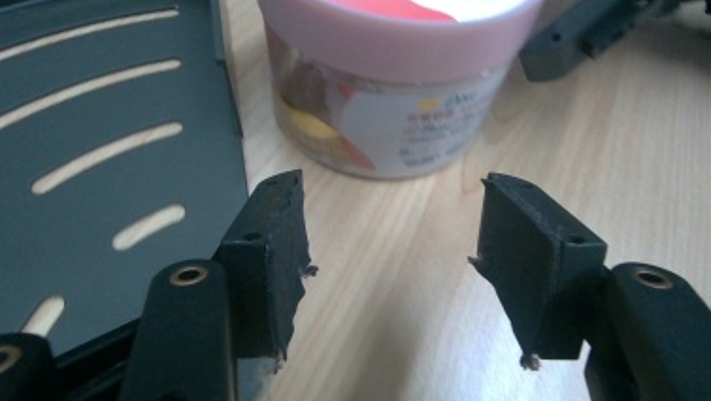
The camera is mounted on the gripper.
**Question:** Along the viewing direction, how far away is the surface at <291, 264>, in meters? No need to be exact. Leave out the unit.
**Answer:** 0.09

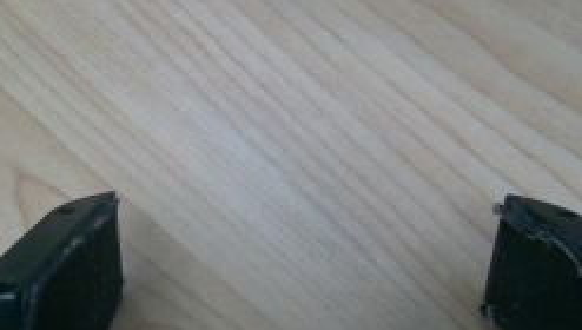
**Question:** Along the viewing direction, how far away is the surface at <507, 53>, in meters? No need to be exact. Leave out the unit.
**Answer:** 0.14

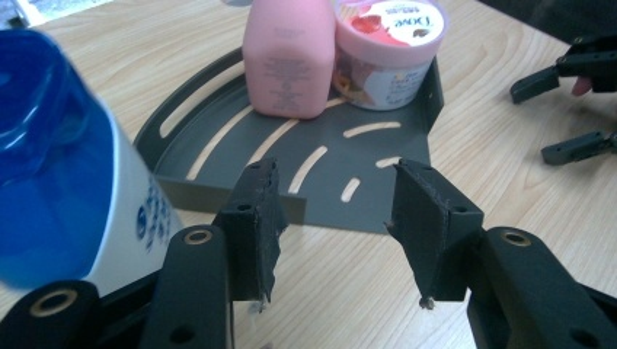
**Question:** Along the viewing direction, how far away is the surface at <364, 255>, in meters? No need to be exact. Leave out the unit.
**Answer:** 0.22

